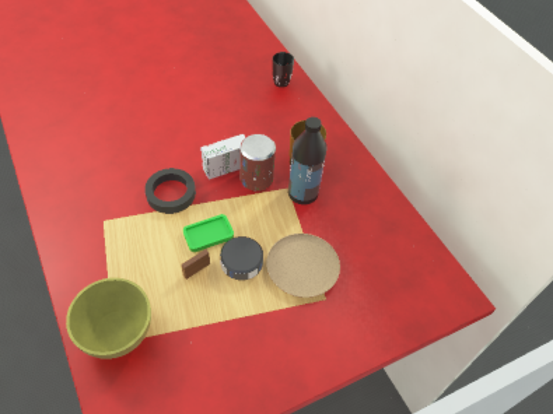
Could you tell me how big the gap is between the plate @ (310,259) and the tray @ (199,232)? 0.083m
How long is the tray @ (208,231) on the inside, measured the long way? 0.085m
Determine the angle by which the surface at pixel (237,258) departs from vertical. 90 deg
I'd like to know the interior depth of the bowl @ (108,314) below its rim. 0.067m
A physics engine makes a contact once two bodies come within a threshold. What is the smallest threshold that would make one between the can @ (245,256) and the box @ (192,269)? 0.021m
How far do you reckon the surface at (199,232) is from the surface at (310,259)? 0.233m
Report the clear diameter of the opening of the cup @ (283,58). 0.052m
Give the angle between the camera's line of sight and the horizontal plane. 54 deg
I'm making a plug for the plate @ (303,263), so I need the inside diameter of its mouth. 0.142m
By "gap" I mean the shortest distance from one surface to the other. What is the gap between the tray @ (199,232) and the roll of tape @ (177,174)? 0.048m
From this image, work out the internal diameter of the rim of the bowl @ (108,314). 0.135m
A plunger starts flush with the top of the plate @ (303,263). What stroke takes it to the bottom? 0.010m
